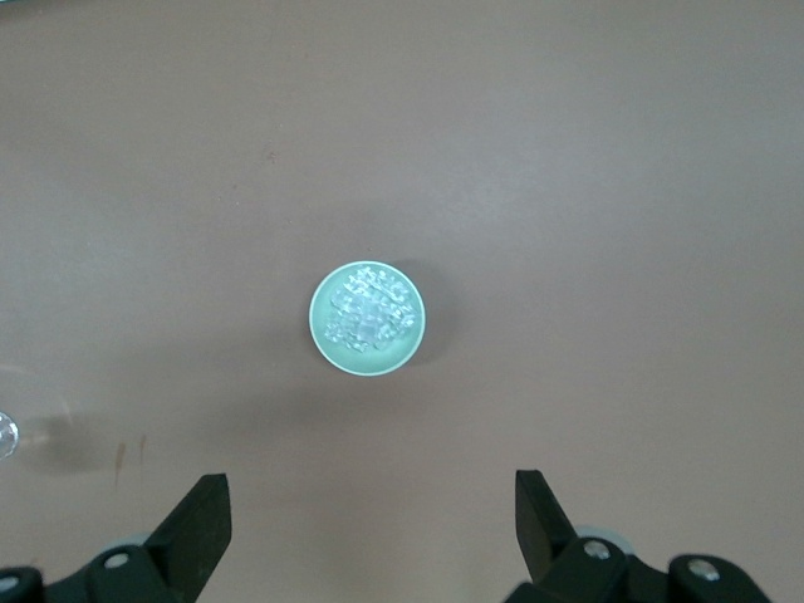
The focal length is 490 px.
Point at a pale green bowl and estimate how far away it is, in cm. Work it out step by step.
Position in the image: (367, 320)
Opposite edges: (308, 319), (425, 319)
Size in the image = 425 − 308 = 117 px
Real size ≈ 13.6 cm
Depth = focal length × real size ÷ size in the image = 490 × 13.6 ÷ 117 = 57.0 cm
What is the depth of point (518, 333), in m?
0.611
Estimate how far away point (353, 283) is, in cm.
58.6
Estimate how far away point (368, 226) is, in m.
0.604
